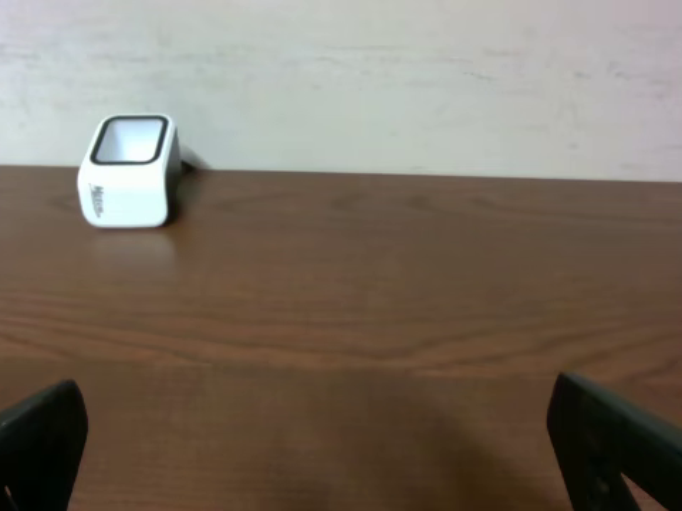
1. How deep is the white box-shaped barcode scanner relative to the fingertips, in the gripper's pointing direction? Tell me briefly.
366 millimetres forward.
2. Which way is the white box-shaped barcode scanner from the gripper, left or right? Tell me briefly.
Left for the white box-shaped barcode scanner.
